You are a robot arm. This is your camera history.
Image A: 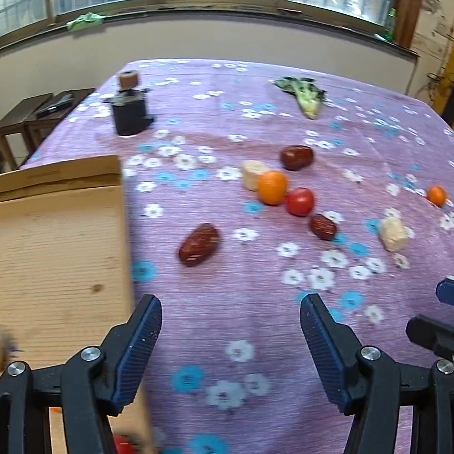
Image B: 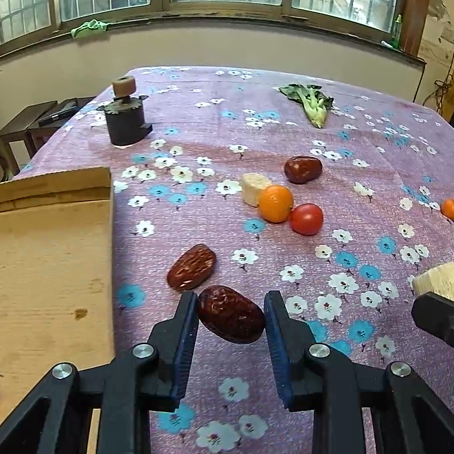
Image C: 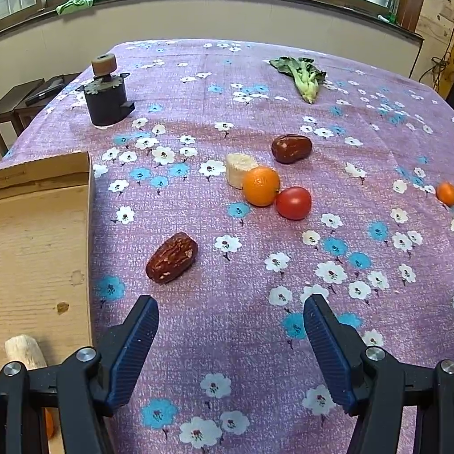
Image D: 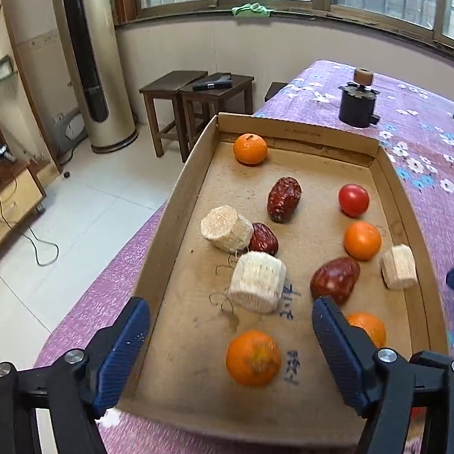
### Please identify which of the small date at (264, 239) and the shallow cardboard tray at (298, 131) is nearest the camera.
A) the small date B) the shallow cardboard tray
A

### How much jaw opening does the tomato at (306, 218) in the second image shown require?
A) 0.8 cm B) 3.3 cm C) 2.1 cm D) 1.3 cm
B

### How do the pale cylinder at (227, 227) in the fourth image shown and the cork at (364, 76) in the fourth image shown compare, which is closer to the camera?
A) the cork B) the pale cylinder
B

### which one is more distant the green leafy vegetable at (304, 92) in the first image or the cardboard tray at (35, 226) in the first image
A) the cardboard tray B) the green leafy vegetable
B

